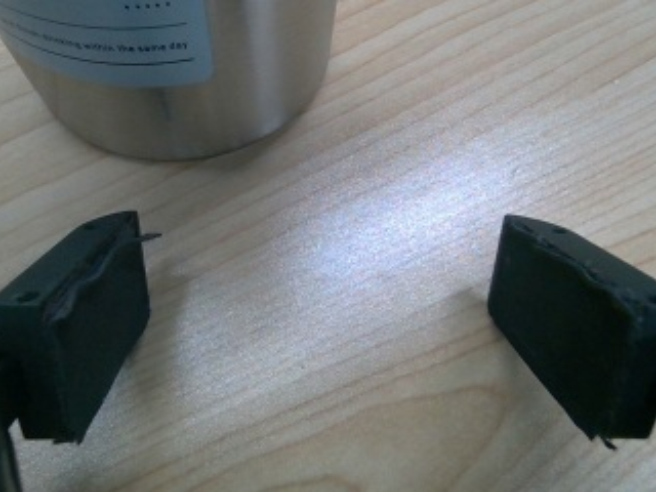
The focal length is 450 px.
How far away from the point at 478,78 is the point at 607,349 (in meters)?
0.100

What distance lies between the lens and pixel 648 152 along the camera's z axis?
5.33 inches

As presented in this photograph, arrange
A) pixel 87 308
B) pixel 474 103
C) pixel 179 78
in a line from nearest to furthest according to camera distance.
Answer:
pixel 87 308 → pixel 179 78 → pixel 474 103

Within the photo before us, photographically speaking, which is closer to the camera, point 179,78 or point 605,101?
point 179,78

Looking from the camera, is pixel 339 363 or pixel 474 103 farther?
pixel 474 103

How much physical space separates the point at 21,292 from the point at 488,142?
12.1cm

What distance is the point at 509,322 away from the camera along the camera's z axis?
0.095 metres

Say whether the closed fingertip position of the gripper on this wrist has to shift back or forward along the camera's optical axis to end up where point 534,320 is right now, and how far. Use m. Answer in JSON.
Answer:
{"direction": "back", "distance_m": 0.025}

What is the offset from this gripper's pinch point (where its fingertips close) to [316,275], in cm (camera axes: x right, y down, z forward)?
(0.1, 1.2, 0.2)

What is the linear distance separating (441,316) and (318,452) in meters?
0.042

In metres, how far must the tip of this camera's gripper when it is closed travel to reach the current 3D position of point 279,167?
0.024

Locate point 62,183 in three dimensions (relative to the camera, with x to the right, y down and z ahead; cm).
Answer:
(-7.1, -1.7, 11.3)

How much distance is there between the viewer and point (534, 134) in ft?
0.442

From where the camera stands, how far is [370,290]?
110mm

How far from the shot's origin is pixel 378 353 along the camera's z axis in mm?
104

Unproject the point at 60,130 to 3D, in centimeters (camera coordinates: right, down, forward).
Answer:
(-7.6, -3.3, 12.0)

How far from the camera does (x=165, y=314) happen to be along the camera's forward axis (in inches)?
4.02

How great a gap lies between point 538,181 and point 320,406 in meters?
0.085

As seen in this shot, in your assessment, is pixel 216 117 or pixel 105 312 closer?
pixel 105 312

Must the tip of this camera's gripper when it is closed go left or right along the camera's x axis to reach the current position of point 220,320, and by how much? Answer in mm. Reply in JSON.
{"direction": "left", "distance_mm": 21}

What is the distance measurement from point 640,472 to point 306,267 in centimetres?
8.3

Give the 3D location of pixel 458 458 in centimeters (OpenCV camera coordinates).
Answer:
(2.7, 4.5, 9.6)

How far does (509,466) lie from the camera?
0.317 feet

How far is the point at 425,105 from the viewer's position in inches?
5.34

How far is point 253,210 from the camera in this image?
0.116m

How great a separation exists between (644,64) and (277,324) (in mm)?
144

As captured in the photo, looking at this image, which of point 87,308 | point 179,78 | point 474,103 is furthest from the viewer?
point 474,103
